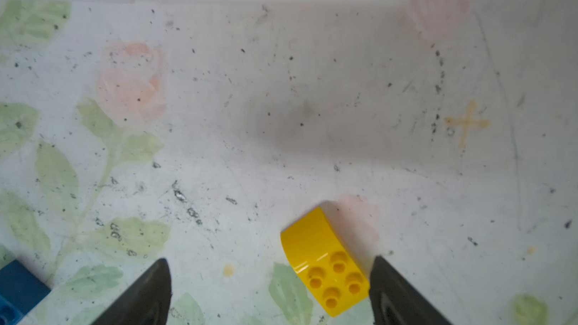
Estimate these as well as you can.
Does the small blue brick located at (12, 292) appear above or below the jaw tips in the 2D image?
below

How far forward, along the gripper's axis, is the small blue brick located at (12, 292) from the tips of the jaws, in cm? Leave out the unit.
3.3

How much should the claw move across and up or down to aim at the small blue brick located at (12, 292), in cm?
left by 17.2 / down by 7.2

